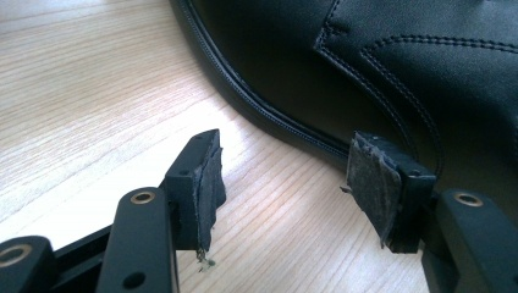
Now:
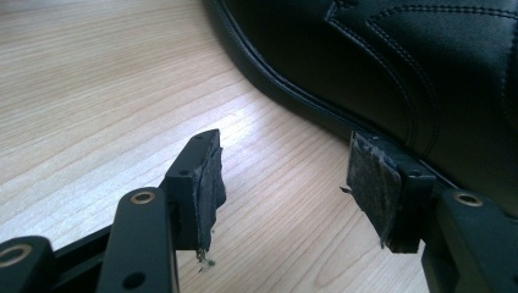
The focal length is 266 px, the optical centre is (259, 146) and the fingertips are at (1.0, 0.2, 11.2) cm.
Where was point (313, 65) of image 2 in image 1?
[302, 94]
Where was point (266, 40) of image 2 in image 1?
[249, 66]
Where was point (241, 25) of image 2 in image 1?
[220, 47]
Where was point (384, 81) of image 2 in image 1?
[381, 116]
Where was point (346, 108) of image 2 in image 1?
[339, 138]
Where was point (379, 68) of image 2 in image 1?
[375, 104]
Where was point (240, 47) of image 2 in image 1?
[220, 72]
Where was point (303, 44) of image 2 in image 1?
[290, 72]
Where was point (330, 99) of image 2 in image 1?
[321, 129]
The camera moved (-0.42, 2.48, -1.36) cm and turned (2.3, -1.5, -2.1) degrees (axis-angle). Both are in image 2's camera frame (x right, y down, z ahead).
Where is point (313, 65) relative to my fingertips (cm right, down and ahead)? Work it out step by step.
Match in image 1: (302, 94)
Lens distortion: small
With the camera's turn undone = (302, 94) rotated by (-2.3, 1.5, 2.1) degrees = (311, 107)
Disparity in y = 107 - 65 = 42 px
Pixels from centre = 107 - 146 = -39 px
Depth = (focal length · move down - pixels from centre · move ahead) / disparity = (266 · 2.48 - (-39) · (-1.36)) / 42 = (659.68 - 53.04) / 42 = 606.64 / 42 = 14.4 cm
Right of the camera = (x - centre x) · depth / focal length = (313 - 259) · 14.4 / 266 = 2.9 cm
Down from the camera = (y - centre y) · depth / focal length = (65 - 146) · 14.4 / 266 = -4.4 cm
Offset = (right, down, depth) - fingertips = (2.9, -4.4, 14.4) - (1.0, 0.2, 11.2) = (1.9, -4.6, 3.2) cm
Is that point where the fingertips would close? no
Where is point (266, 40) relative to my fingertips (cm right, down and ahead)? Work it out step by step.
Match in image 1: (249, 66)
Lens distortion: small
With the camera's turn undone = (249, 66) rotated by (-2.3, 1.5, 2.1) degrees = (259, 77)
Disparity in y = 77 - 40 = 37 px
Pixels from centre = 77 - 146 = -69 px
Depth = (focal length · move down - pixels from centre · move ahead) / disparity = (266 · 2.48 - (-69) · (-1.36)) / 37 = (659.68 - 93.84) / 37 = 565.84 / 37 = 15.3 cm
Right of the camera = (x - centre x) · depth / focal length = (266 - 259) · 15.3 / 266 = 0.4 cm
Down from the camera = (y - centre y) · depth / focal length = (40 - 146) · 15.3 / 266 = -6.1 cm
Offset = (right, down, depth) - fingertips = (0.4, -6.1, 15.3) - (1.0, 0.2, 11.2) = (-0.6, -6.3, 4.1) cm
Is that point where the fingertips would close? no
